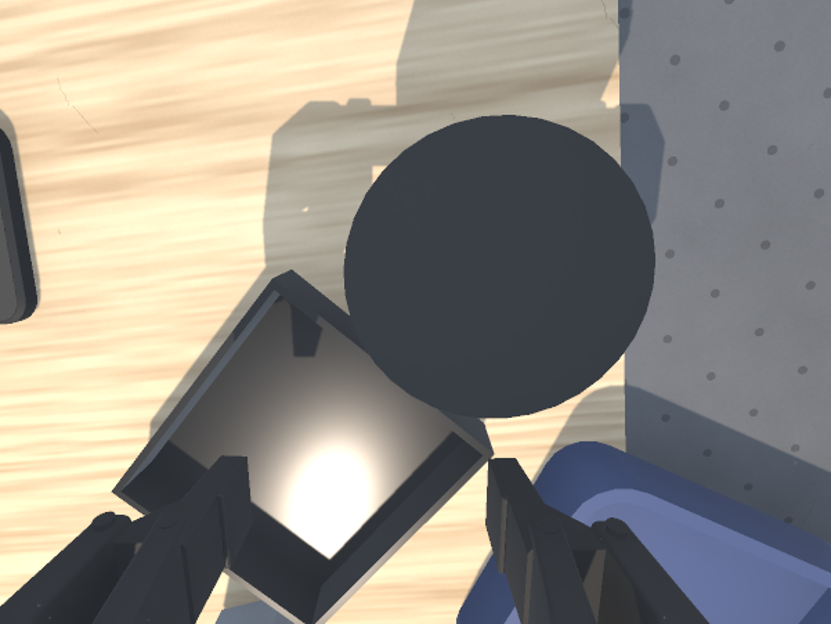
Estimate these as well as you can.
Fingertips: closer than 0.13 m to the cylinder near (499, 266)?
yes
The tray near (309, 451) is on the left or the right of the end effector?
left
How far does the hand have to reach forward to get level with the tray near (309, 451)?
about 43 mm
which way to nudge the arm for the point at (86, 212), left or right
left
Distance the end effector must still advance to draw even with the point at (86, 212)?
about 50 mm
